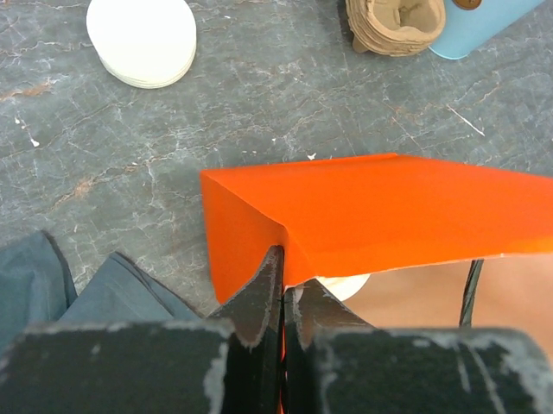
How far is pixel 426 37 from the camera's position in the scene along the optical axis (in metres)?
0.396

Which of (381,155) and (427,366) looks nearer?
(427,366)

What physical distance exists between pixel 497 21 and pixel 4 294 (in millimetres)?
567

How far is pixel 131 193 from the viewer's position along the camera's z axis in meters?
0.359

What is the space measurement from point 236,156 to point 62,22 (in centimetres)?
20.8

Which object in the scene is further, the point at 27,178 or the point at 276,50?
the point at 276,50

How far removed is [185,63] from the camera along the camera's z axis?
35.5cm

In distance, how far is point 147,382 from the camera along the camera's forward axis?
3.1 cm

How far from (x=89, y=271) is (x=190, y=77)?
0.215 metres

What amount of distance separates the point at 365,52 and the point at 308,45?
0.249 feet

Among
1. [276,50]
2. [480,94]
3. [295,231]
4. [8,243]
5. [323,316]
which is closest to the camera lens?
[323,316]

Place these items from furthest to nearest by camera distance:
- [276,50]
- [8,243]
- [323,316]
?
[276,50], [8,243], [323,316]

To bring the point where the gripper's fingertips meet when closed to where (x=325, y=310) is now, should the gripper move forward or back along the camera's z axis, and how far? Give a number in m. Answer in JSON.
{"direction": "back", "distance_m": 0.064}

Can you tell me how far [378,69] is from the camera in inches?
18.08

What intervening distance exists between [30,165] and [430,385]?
0.390m

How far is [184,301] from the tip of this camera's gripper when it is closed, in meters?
0.239

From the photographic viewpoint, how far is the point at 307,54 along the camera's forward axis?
434 millimetres

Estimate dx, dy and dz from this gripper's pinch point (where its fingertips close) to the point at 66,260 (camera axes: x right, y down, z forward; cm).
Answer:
(-19.0, 2.8, 18.8)

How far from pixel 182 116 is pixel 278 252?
0.285 m

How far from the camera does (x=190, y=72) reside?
0.392m

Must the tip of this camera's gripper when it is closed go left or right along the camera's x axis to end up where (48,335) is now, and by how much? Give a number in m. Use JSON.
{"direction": "left", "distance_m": 0.024}

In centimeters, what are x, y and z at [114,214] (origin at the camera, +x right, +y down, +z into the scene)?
(-15.1, 0.7, 35.2)

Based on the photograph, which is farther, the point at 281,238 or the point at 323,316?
the point at 281,238

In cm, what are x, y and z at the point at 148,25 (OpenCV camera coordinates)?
(-11.5, -16.3, 33.8)

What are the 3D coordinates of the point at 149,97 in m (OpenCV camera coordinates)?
(-0.127, -0.110, 0.376)

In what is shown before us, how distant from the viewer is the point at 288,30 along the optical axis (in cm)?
43.1

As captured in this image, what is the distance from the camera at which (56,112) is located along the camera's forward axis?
1.151ft
